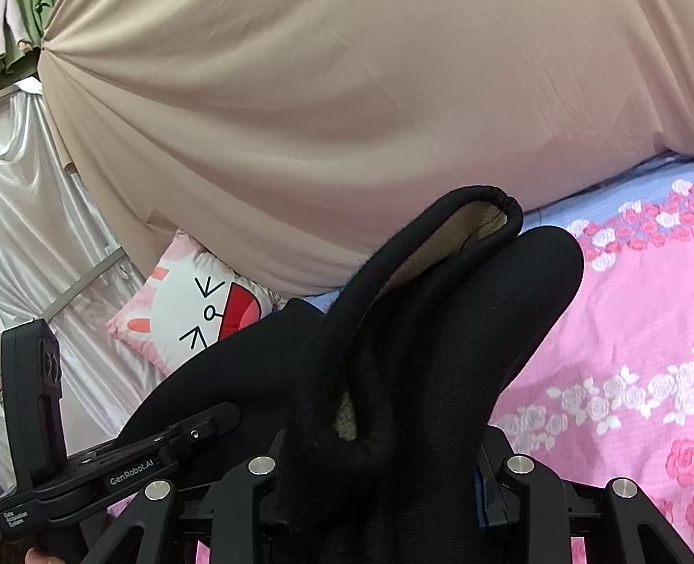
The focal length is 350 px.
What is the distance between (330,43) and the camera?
0.404 metres

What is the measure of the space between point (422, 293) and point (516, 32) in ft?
1.414

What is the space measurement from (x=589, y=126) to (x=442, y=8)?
0.250 metres

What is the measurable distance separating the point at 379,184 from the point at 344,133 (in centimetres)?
9.7

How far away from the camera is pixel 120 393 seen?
0.824 m

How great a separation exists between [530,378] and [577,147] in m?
0.337

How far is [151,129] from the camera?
0.621 m

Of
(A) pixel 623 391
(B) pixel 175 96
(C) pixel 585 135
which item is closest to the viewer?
(A) pixel 623 391

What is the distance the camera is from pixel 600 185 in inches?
18.44

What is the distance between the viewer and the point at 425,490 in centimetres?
6.9

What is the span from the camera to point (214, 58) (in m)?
0.461

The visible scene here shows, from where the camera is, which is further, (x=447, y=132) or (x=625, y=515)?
(x=447, y=132)

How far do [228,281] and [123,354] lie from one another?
384mm

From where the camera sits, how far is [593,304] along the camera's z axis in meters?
0.320

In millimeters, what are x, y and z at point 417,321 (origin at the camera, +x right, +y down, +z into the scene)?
(19, 11, 97)

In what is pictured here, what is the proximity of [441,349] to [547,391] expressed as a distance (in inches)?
9.87

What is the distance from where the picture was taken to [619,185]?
0.434 meters

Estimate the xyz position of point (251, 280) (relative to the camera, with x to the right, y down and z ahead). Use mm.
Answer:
(-255, -7, 933)

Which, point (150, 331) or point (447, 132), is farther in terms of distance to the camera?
point (150, 331)

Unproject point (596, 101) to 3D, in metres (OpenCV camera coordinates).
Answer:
(0.320, -0.254, 0.346)

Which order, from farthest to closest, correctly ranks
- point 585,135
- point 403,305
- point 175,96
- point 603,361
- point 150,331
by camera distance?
point 150,331 > point 175,96 > point 585,135 > point 603,361 > point 403,305

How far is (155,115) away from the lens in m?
0.593

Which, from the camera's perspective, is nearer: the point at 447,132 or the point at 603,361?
the point at 603,361
